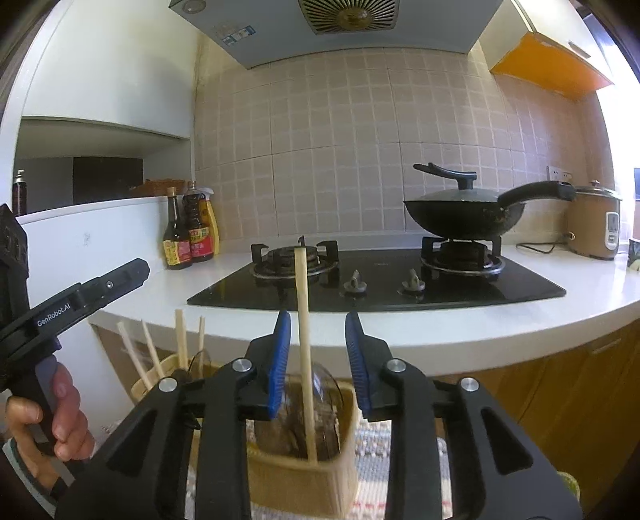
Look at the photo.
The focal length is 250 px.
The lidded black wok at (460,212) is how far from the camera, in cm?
40.8 cm
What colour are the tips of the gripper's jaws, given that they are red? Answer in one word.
Blue
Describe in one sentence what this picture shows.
A black gripper with blue tips is held up in a kitchen, in front of a basket of utensils and a white counter with a black gas hob, a lidded wok, bottles and a rice-cooker-like appliance, while a hand grips a black handle at the left.
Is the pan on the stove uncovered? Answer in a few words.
No, it has a lid.
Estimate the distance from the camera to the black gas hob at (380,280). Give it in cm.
46.9 cm
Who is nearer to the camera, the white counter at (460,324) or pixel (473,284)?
The white counter at (460,324)
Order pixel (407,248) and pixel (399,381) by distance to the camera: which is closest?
Pixel (399,381)
